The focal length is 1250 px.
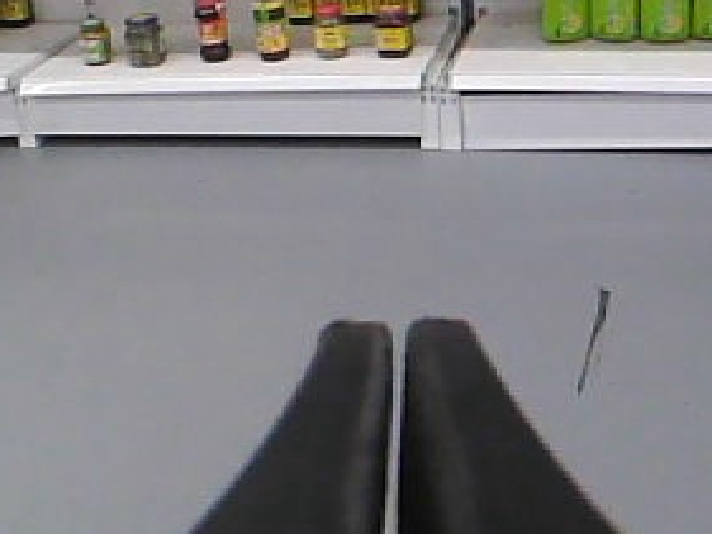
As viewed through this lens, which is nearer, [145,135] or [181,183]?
[181,183]

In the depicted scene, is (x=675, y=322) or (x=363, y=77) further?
(x=363, y=77)

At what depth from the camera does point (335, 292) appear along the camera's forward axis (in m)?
2.05

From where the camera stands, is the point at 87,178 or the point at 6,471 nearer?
the point at 6,471

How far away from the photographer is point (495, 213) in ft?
7.37

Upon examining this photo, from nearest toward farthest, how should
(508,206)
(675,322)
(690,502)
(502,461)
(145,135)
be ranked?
(502,461)
(690,502)
(675,322)
(508,206)
(145,135)

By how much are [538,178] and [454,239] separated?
0.903 ft

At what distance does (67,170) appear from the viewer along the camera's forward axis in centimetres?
260.6

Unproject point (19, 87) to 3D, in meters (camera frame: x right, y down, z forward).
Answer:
(-0.720, -0.384, 2.668)

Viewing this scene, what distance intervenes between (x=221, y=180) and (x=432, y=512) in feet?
7.91

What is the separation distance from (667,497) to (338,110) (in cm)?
121.6

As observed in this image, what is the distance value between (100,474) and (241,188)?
86.5cm

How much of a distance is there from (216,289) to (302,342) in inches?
9.31

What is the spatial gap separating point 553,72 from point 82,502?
125.0 centimetres

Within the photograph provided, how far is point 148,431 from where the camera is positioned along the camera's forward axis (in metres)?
1.77

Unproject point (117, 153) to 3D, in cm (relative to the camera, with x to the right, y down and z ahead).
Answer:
(-50.7, -24.2, 266.1)

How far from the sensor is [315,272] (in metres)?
2.12

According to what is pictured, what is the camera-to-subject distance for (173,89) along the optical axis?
2.58 m

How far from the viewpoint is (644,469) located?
1.59 meters

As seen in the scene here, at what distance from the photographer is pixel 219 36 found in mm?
2618

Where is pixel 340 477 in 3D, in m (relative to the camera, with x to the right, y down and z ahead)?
(-0.001, 0.014, 0.089)

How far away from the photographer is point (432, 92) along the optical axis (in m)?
2.46

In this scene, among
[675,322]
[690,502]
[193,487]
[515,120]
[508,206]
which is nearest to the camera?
[690,502]
